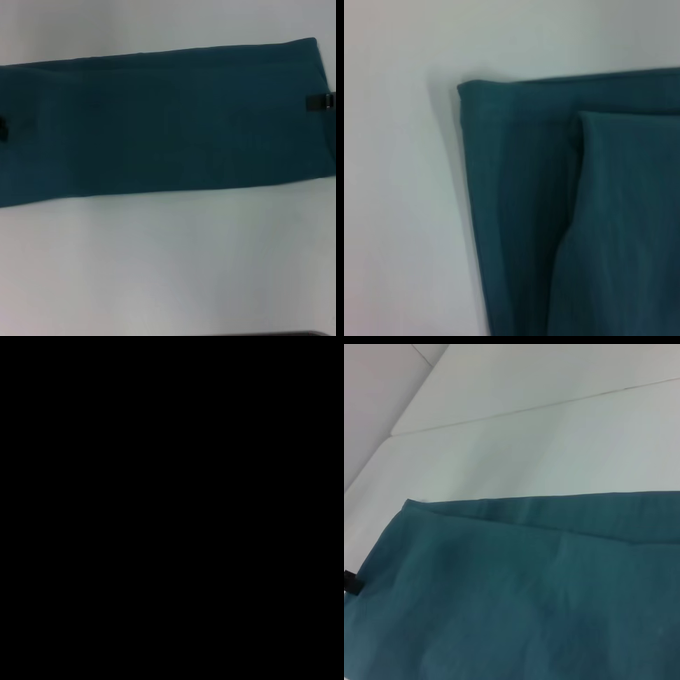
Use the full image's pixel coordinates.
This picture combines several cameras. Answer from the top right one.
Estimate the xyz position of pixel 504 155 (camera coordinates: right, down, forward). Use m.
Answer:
(-0.004, -0.006, 0.211)

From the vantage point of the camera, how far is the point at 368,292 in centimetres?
18.4

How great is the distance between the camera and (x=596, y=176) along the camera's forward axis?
7.70 inches

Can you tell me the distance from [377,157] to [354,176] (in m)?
0.01

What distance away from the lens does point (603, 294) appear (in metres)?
0.19

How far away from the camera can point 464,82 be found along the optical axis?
203 millimetres

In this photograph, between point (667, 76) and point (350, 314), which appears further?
point (667, 76)

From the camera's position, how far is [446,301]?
0.632 feet

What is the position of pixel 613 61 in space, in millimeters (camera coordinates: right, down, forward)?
(56, -59, 240)

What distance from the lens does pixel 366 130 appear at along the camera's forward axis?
0.19 meters

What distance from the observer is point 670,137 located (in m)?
0.22

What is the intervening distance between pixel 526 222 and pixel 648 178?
0.207ft

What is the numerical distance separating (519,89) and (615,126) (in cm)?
5.1

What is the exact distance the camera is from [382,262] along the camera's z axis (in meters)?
0.19

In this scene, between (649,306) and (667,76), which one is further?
(667,76)

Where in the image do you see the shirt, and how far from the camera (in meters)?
(624, 224), 0.200 meters

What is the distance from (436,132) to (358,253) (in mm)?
65
